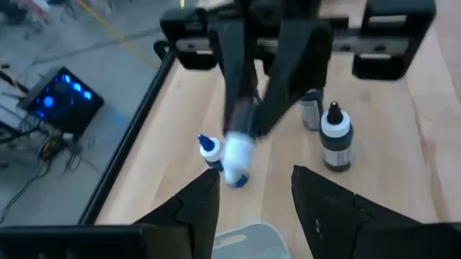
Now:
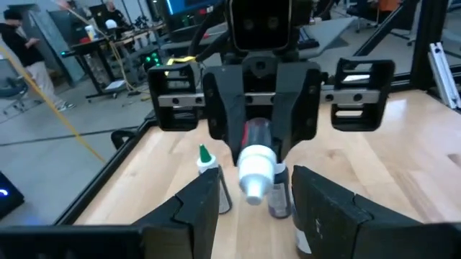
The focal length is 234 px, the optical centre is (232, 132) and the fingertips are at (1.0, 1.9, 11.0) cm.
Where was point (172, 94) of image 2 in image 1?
[189, 38]
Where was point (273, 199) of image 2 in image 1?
[306, 116]
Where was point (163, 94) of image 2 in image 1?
[181, 38]
